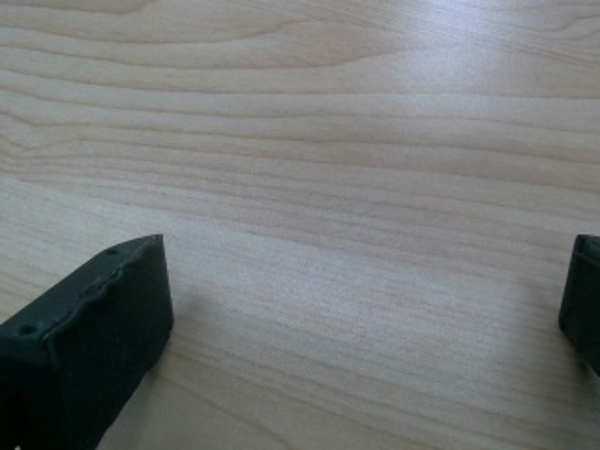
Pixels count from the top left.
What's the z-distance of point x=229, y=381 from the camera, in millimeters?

approximately 92 mm

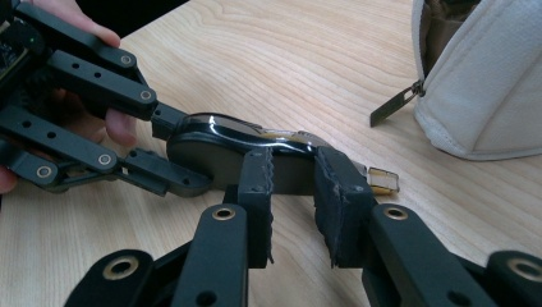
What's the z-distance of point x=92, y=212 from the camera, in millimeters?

approximately 165 mm

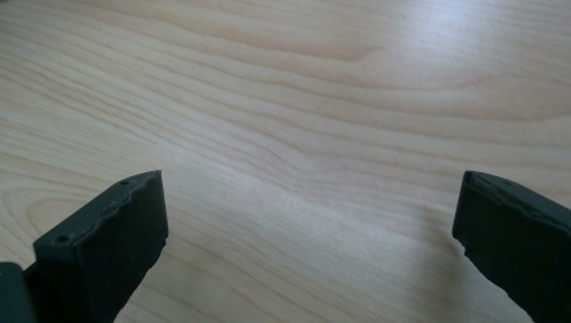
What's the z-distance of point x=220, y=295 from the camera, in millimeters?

approximately 97 mm

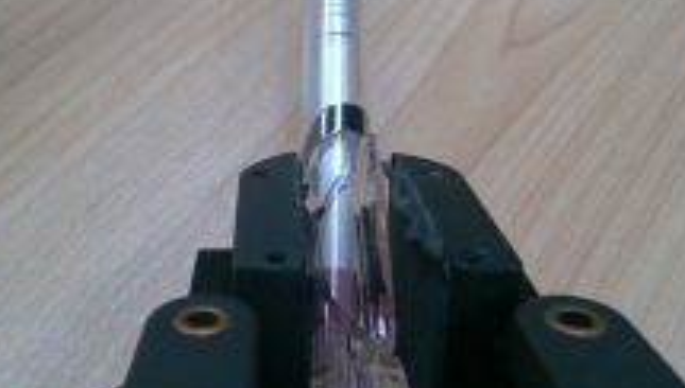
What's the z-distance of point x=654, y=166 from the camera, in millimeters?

approximately 153 mm

